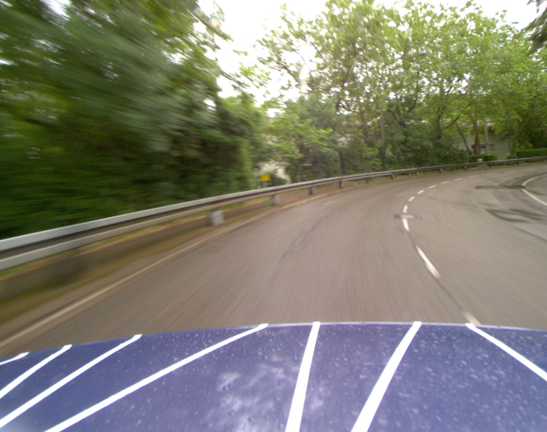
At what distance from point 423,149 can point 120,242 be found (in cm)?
3090

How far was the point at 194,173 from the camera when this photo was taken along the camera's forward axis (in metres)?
12.2

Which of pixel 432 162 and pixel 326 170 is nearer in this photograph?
pixel 326 170

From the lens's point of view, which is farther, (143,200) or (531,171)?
(531,171)

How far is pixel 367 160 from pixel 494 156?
19656mm

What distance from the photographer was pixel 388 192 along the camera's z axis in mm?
15913

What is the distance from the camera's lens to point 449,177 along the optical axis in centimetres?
2297

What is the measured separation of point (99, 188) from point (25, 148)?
175 cm

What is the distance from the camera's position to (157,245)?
278 inches

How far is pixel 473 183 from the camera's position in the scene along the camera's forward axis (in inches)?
690

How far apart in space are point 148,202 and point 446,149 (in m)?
29.8

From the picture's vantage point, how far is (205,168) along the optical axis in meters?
12.8

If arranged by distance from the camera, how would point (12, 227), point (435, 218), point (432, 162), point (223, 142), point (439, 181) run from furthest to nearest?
1. point (432, 162)
2. point (439, 181)
3. point (223, 142)
4. point (435, 218)
5. point (12, 227)

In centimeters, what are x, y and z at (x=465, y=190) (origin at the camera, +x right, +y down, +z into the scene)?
(1015, -128, 1439)

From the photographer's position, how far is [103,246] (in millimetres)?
4922

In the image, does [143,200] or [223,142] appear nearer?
[143,200]

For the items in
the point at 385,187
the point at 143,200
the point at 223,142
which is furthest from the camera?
the point at 385,187

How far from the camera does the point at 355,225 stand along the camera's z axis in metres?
8.24

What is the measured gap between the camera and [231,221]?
9.62 metres

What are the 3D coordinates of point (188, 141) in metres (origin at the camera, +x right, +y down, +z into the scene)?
(-2.73, -2.48, 10.15)

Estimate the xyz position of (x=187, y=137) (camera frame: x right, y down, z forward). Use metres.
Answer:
(-2.82, -2.68, 10.37)

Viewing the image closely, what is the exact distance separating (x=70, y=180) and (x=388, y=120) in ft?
90.9

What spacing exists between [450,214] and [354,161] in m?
16.4
